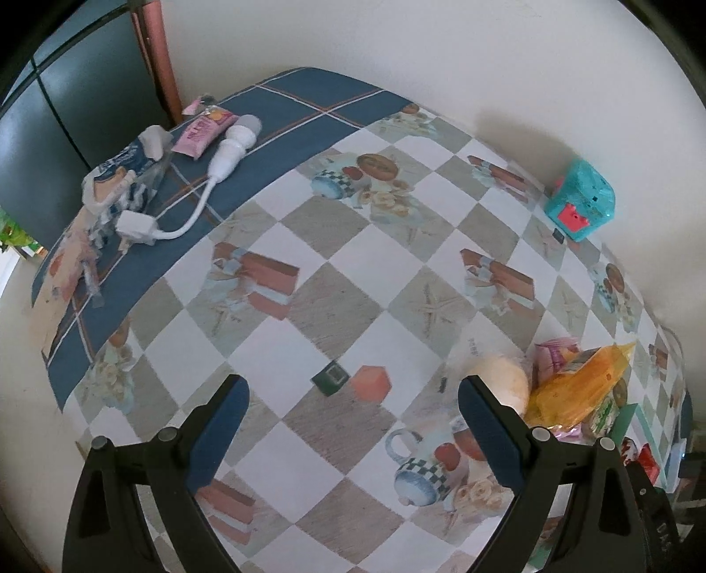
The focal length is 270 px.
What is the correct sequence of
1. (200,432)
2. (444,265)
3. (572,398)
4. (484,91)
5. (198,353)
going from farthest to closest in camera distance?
(484,91), (444,265), (198,353), (572,398), (200,432)

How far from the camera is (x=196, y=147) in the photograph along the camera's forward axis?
0.854 ft

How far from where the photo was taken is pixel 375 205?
0.26 meters

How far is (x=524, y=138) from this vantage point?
27.9 cm

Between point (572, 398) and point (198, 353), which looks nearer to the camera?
point (572, 398)

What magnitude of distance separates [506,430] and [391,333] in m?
0.15

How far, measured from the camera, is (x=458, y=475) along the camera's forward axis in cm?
17.3

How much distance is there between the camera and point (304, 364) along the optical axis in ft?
0.66

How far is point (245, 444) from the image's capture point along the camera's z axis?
17.4 centimetres

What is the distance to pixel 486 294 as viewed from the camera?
0.23 metres

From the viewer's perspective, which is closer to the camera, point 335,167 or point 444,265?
point 444,265

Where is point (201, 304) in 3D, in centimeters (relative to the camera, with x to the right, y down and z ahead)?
(-13.0, 0.1, 21.0)

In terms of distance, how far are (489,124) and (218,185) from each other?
384 mm

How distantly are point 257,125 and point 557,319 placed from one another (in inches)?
16.34

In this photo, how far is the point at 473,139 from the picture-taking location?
32.0cm

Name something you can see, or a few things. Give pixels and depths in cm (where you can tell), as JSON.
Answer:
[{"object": "yellow bag", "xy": [577, 383], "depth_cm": 13.5}, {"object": "white charger cable", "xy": [229, 154]}]

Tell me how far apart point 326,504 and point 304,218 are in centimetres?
24.8

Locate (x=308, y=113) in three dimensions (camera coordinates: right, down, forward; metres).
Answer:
(-0.064, -0.275, 0.319)
